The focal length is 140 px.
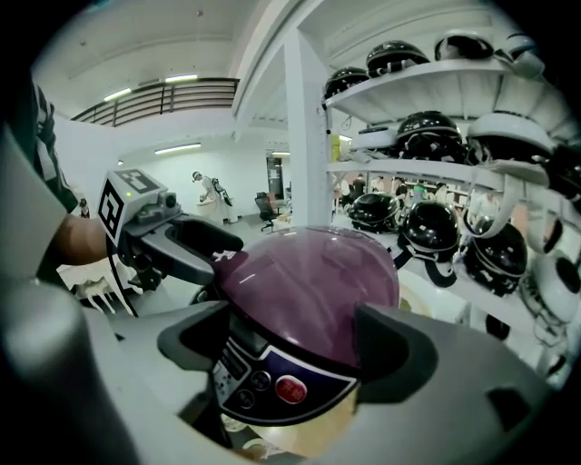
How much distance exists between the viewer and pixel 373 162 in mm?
547

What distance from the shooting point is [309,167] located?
834mm

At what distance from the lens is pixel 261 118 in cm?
255.3

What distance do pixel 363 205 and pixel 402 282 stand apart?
583 mm

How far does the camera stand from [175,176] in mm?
2883

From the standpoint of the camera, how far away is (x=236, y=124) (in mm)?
2434

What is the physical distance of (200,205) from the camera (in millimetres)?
3018

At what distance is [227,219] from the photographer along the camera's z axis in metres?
3.93

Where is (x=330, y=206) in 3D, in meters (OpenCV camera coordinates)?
(0.298, -0.206, 0.989)

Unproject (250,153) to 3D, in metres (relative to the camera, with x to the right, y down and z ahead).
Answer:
(-1.261, -2.514, 3.790)

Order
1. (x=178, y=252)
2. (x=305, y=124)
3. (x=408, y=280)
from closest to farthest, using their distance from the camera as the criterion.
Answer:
(x=178, y=252), (x=408, y=280), (x=305, y=124)

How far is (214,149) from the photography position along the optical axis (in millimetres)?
3246

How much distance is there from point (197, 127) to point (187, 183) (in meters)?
1.47

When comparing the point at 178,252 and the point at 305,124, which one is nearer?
the point at 178,252

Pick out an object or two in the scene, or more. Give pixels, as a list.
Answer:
- red button (291,389)
- black panel (319,397)

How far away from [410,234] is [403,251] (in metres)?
0.09

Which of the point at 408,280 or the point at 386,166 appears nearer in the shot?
the point at 408,280

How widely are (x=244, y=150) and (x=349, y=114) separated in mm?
3836
